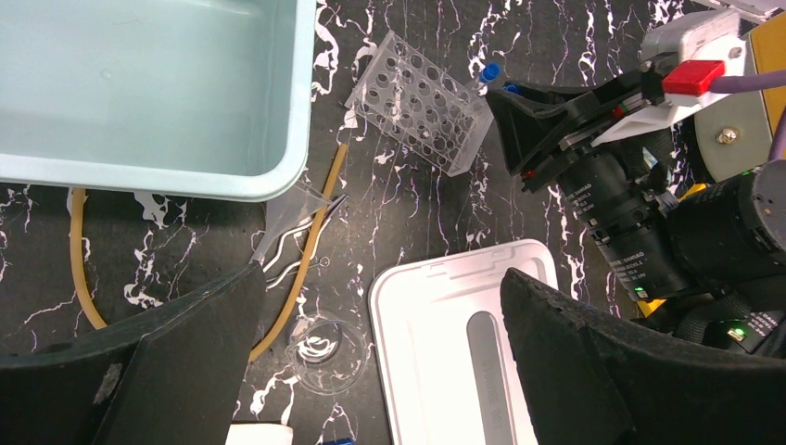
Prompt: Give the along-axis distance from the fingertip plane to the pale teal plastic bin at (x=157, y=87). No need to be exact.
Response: 217 millimetres.

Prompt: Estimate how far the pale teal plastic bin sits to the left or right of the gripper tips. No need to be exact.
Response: Left by 188 millimetres.

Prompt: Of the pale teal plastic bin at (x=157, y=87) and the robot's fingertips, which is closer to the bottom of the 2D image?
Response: The robot's fingertips.

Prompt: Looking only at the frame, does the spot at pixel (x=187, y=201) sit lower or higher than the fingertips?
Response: Higher.

